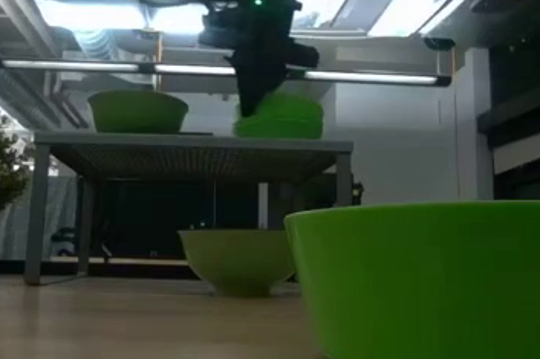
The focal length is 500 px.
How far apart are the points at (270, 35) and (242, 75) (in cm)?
6.0
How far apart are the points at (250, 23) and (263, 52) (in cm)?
3.9
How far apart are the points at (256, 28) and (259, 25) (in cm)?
0.5
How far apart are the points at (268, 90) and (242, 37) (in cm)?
10.5
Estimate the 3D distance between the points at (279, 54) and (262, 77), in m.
0.06
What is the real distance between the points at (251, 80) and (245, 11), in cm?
8.2
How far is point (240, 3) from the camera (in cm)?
59.8
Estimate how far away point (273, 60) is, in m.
0.62
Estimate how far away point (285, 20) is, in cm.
58.3
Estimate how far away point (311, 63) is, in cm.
65.0
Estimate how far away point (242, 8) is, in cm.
59.7
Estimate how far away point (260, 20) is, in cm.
58.0
